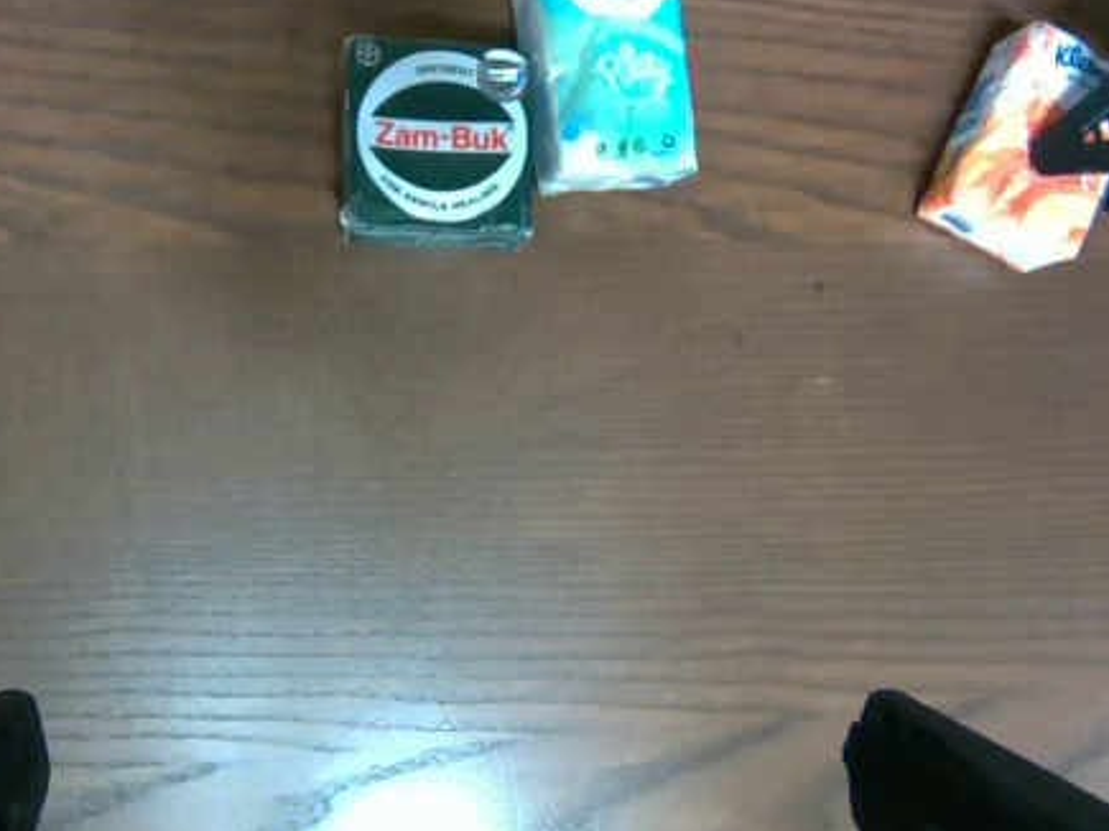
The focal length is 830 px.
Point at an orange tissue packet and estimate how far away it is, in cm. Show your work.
Position in the image: (1023, 212)
Edge pixels: (987, 251), (1085, 46)
Size in the image = √((1085 − 987)² + (251 − 46)²) = 227 px
Actual size ≈ 7.8 cm
Distance from the camera = focal length × actual size / size in the image = 830 × 7.8 / 227 = 28.5 cm
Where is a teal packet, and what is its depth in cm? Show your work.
Position in the image: (602, 34)
Edge pixels: (535, 92), (689, 77)
Size in the image = √((689 − 535)² + (92 − 77)²) = 155 px
Actual size ≈ 5.1 cm
Distance from the camera = focal length × actual size / size in the image = 830 × 5.1 / 155 = 27.3 cm
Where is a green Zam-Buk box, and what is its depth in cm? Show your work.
Position in the image: (439, 151)
Edge pixels: (436, 244), (440, 43)
Size in the image = √((440 − 436)² + (244 − 43)²) = 201 px
Actual size ≈ 6.5 cm
Distance from the camera = focal length × actual size / size in the image = 830 × 6.5 / 201 = 26.8 cm
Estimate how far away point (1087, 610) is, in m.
0.33
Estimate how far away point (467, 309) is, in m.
0.30
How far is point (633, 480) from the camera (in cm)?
30.6
